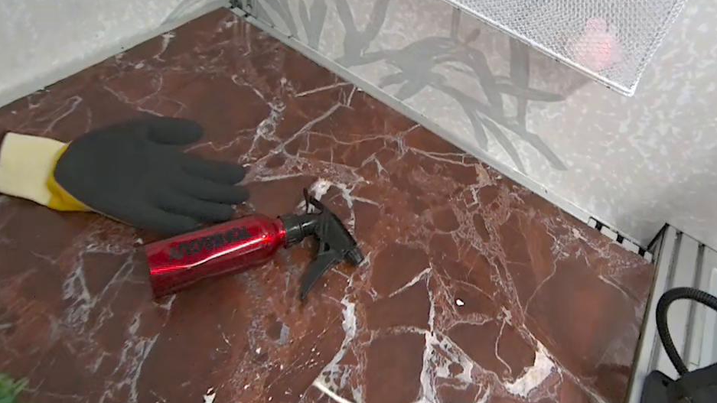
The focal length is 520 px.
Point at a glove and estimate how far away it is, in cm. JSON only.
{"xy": [123, 173], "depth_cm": 50.5}
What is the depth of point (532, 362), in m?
0.506
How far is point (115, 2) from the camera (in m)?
0.680
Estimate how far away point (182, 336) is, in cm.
44.5
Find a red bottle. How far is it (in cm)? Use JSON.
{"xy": [230, 246], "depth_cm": 46.9}
